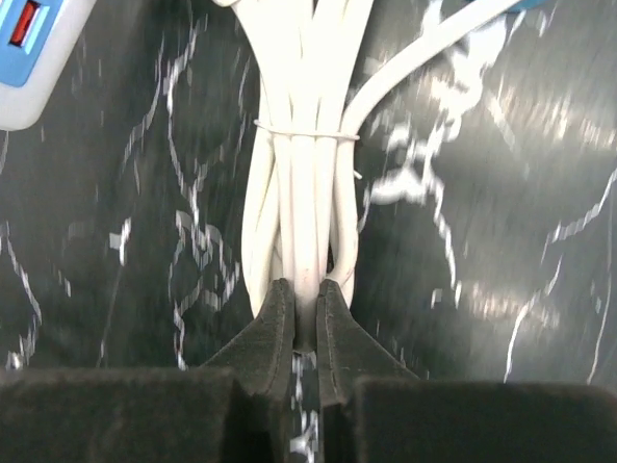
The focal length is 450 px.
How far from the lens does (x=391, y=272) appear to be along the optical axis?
16.7cm

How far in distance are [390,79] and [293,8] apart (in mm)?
36

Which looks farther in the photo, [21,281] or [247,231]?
[21,281]

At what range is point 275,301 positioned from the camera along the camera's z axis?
0.402ft

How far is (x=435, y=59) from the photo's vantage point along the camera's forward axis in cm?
15.0

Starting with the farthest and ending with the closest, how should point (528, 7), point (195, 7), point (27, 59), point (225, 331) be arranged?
point (225, 331) > point (195, 7) > point (528, 7) > point (27, 59)

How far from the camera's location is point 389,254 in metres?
0.166

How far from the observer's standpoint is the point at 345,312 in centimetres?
11.5

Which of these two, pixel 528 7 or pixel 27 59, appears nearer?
pixel 27 59

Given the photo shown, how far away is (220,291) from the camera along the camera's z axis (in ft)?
0.598

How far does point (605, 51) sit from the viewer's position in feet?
0.459

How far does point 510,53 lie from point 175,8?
118 mm

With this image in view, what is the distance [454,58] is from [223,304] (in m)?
0.125

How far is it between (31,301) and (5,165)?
6.0cm

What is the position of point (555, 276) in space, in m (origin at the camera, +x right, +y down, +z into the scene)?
(0.086, 0.016, 0.156)

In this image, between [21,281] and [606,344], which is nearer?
[606,344]

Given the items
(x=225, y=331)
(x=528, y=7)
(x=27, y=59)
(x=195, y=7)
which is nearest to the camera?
(x=27, y=59)

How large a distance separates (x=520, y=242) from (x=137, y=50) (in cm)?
15.6

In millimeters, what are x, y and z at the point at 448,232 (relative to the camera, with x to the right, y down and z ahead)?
(50, 0, 160)

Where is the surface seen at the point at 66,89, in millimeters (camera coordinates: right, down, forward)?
(-96, -56, 178)

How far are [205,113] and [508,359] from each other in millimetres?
145

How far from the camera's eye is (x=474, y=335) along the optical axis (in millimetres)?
165

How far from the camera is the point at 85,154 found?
18.2 cm
